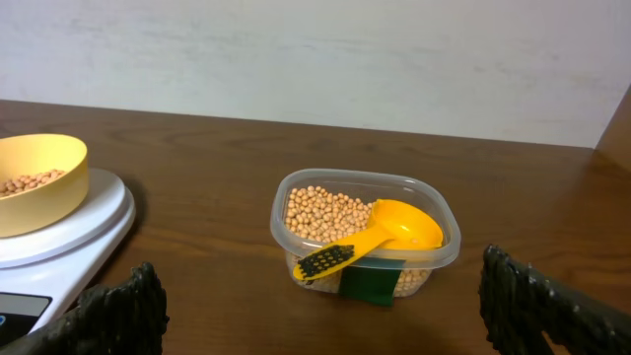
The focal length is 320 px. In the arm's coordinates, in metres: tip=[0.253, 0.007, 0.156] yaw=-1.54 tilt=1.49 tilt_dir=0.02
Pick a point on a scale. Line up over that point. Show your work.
Scale: at (53, 257)
Where the gripper would land: below the image
Error right in the image: about -0.211 m
Error up in the image: about 0.135 m
Image right, in the arm's axes = (cos(yaw), sin(yaw)) = (cos(-1.54), sin(-1.54)) = (0.031, -1.000)
Image up, in the arm's axes = (-sin(yaw), cos(yaw)) = (1.000, 0.031)
Move = error right * image right + error up * image up = -0.211 * (0.031, -1.000) + 0.135 * (1.000, 0.031) = (0.128, 0.215) m
New position = tip + move = (0.253, 0.007) + (0.128, 0.215) = (0.381, 0.222) m
Distance to move = sqrt(0.128^2 + 0.215^2) = 0.250 m
Lined up before the move (within 0.02 m)? 0.250 >= 0.02, so no
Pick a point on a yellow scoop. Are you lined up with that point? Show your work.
Yellow scoop: at (401, 228)
Where the gripper would land: below the image
Error right in the image: about 0.093 m
Error up in the image: about 0.174 m
Image right, in the arm's axes = (cos(yaw), sin(yaw)) = (cos(-1.54), sin(-1.54)) = (0.031, -1.000)
Image up, in the arm's axes = (-sin(yaw), cos(yaw)) = (1.000, 0.031)
Move = error right * image right + error up * image up = 0.093 * (0.031, -1.000) + 0.174 * (1.000, 0.031) = (0.177, -0.088) m
New position = tip + move = (0.253, 0.007) + (0.177, -0.088) = (0.430, -0.081) m
Distance to move = sqrt(0.177^2 + (-0.088)^2) = 0.198 m
Lined up (within 0.02 m)? 0.198 >= 0.02, so no
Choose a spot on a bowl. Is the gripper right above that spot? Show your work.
Bowl: at (34, 153)
Where the gripper would land: below the image
Error right in the image: about -0.277 m
Error up in the image: about 0.225 m
Image right, in the arm's axes = (cos(yaw), sin(yaw)) = (cos(-1.54), sin(-1.54)) = (0.031, -1.000)
Image up, in the arm's axes = (-sin(yaw), cos(yaw)) = (1.000, 0.031)
Move = error right * image right + error up * image up = -0.277 * (0.031, -1.000) + 0.225 * (1.000, 0.031) = (0.216, 0.284) m
New position = tip + move = (0.253, 0.007) + (0.216, 0.284) = (0.469, 0.291) m
Distance to move = sqrt(0.216^2 + 0.284^2) = 0.357 m
Lined up (within 0.02 m)? 0.357 >= 0.02, so no
